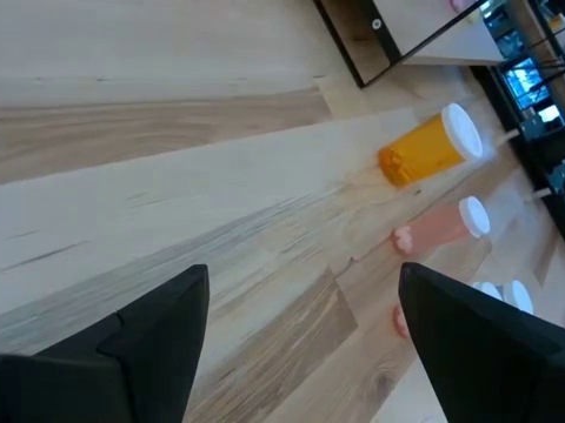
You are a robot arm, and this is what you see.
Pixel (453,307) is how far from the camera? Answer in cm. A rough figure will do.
8 centimetres
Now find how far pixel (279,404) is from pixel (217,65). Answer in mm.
195 millimetres
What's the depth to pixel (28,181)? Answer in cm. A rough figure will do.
14 centimetres
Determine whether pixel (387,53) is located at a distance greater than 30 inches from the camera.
nope
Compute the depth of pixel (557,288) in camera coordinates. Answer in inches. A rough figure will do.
21 inches
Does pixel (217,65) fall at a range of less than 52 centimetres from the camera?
yep
